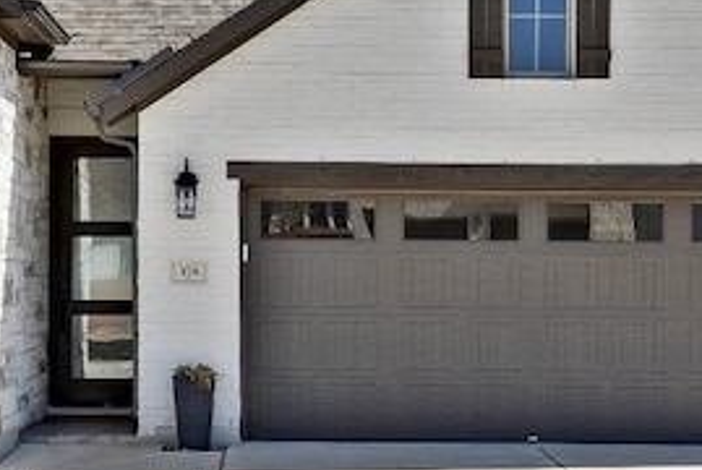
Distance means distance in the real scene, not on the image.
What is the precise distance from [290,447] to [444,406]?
1448mm

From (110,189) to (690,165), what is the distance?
5.54 metres

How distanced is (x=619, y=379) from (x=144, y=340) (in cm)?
426

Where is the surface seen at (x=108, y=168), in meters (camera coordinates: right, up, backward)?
(-2.45, 0.67, -12.60)

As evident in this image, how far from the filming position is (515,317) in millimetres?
11539

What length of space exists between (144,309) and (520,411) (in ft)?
11.4

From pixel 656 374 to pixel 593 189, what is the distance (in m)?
1.76

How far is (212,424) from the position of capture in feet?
36.3

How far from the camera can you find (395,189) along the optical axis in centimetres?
1136

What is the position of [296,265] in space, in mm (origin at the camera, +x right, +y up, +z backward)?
(-498, -267, -11381)

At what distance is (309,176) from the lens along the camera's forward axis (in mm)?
11174

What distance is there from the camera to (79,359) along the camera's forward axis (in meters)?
12.6

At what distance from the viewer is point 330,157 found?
11206mm

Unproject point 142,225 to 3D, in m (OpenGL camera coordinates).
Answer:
(-1.84, 0.08, -11.06)

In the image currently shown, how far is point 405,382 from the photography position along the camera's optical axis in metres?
11.4

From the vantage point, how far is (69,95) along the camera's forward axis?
12.4 m

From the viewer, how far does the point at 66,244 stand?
12512 millimetres

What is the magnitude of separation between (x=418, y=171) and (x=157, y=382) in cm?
296
